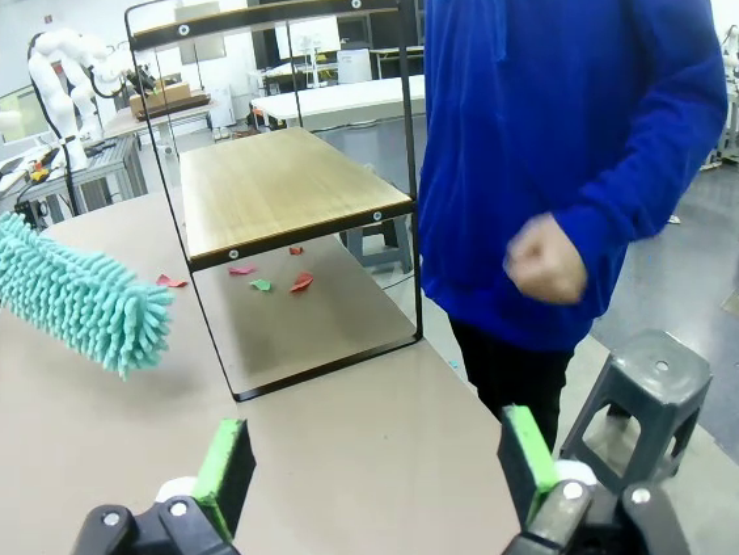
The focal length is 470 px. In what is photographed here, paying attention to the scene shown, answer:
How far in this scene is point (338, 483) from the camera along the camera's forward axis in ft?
1.159

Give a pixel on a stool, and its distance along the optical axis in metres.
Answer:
(649,382), 0.936 metres

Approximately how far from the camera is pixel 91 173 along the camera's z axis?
1955mm

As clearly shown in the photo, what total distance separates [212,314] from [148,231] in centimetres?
36.6

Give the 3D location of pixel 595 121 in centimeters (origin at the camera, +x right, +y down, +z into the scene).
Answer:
(24.2, -16.7, 44.6)

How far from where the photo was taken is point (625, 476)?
988mm

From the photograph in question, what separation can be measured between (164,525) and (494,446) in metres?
0.332

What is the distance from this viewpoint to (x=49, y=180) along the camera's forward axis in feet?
6.205

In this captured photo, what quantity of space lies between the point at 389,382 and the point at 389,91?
6.202 feet

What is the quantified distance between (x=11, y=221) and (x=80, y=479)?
304mm

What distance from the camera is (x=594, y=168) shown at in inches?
18.58

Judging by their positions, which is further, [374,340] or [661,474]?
[661,474]

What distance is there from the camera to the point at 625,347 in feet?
3.404

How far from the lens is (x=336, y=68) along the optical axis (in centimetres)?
567.3

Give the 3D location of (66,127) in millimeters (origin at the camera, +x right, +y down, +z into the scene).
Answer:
(-1467, -737, 1880)

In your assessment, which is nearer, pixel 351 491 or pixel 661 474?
pixel 351 491

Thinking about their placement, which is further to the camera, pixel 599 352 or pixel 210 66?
pixel 210 66

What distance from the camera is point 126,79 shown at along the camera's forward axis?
209.4cm
